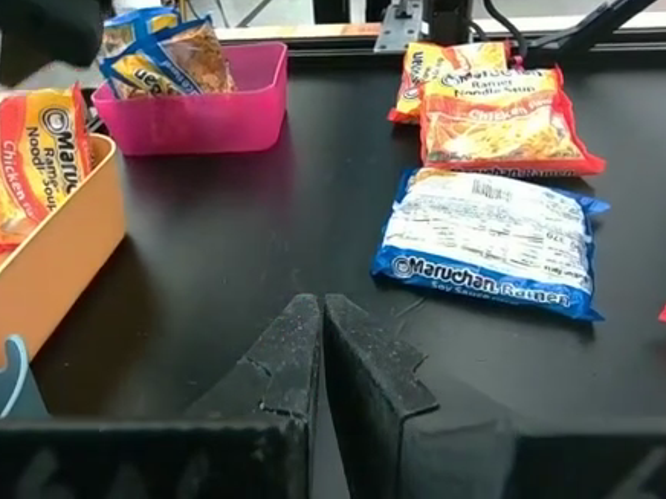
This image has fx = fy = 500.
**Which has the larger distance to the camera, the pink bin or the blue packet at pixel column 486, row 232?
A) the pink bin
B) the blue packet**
A

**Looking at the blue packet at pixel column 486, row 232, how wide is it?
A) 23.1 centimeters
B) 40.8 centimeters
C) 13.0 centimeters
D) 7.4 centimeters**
C

